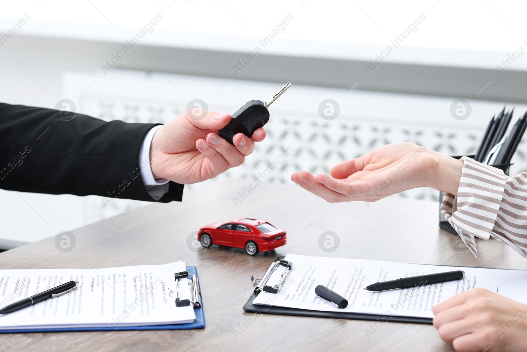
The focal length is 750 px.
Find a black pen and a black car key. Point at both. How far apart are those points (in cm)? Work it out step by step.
Black pen: at (416, 280), depth ~ 89.1 cm
Black car key: at (250, 117), depth ~ 95.6 cm
Offset across the image ~ 28.2 cm
Depth offset = 95.6 - 89.1 = 6.5 cm
Straight-line distance = sqrt(offset across the image**2 + depth offset**2) = sqrt(28.2**2 + 6.5**2) = 28.9 cm
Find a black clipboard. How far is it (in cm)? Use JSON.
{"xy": [327, 313], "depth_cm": 83.1}
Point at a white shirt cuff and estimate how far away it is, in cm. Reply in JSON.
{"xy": [147, 161], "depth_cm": 109.5}
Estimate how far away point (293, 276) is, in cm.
92.5
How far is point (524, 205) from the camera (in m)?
0.96
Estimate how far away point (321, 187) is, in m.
0.94
